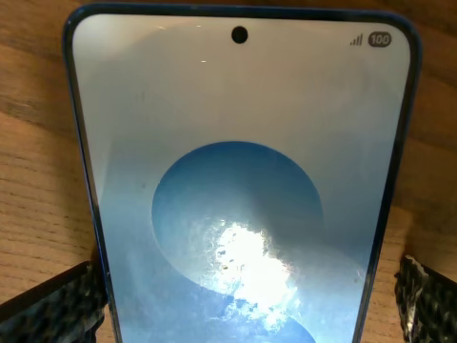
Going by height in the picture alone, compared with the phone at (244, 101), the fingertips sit lower.
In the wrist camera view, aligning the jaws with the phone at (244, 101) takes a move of 0.1 cm to the left and 5.6 cm up.
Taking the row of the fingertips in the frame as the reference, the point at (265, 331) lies below it.
